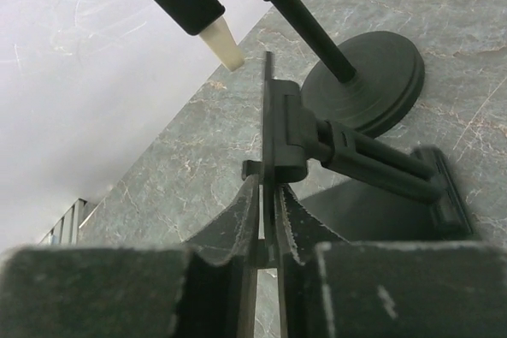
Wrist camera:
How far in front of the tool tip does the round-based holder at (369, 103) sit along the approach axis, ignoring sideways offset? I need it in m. approx. 0.105 metres
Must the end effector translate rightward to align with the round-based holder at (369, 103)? yes
